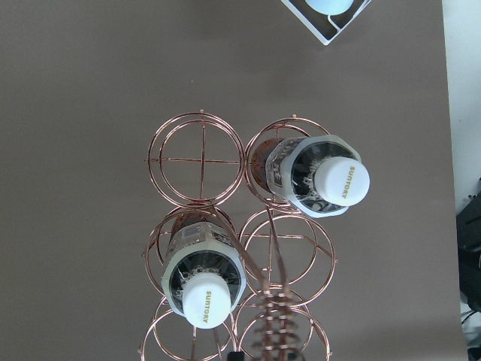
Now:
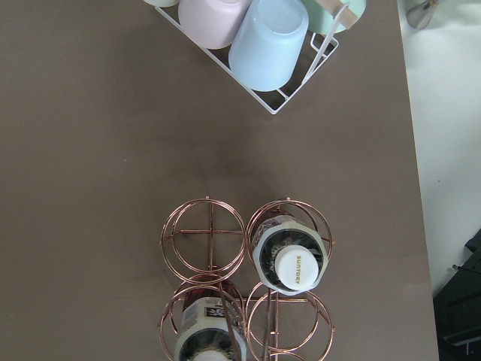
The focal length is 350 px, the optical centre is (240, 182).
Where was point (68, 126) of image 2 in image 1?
out of view
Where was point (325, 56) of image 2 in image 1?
out of view
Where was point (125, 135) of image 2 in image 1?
out of view
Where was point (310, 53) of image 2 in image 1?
out of view
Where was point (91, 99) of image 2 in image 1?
out of view
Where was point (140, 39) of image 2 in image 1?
out of view
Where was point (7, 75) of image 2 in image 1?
out of view
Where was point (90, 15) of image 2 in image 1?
out of view
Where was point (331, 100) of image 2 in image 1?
out of view
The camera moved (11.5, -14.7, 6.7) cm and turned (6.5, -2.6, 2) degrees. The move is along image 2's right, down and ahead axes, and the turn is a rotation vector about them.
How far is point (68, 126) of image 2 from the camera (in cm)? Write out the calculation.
In image 1: out of view, so can't triangulate
Depth ≈ 46.5 cm
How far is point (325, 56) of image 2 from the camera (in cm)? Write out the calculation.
In image 1: out of view, so can't triangulate
Depth ≈ 47.1 cm
